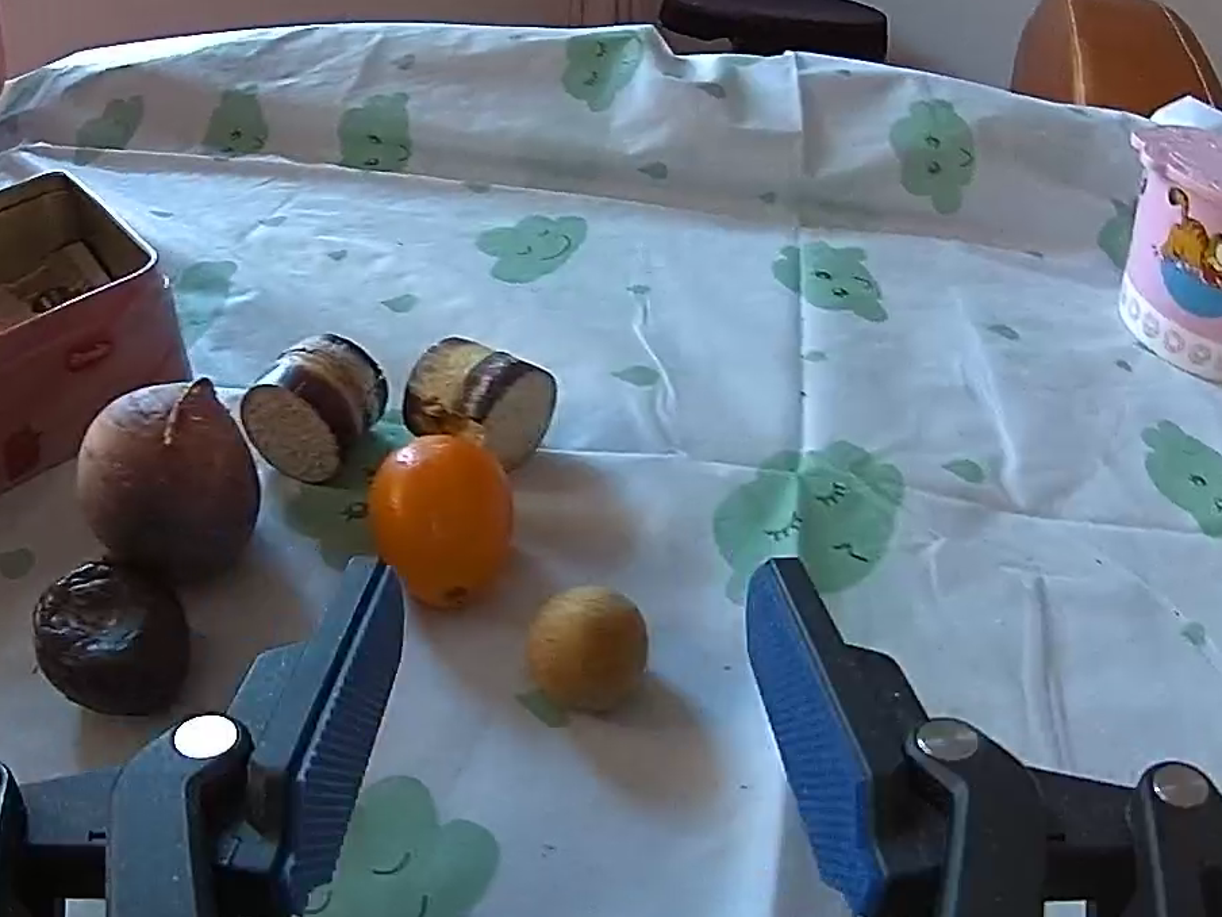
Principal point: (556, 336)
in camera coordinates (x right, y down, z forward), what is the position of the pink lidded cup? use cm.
(25.6, -3.6, 25.0)
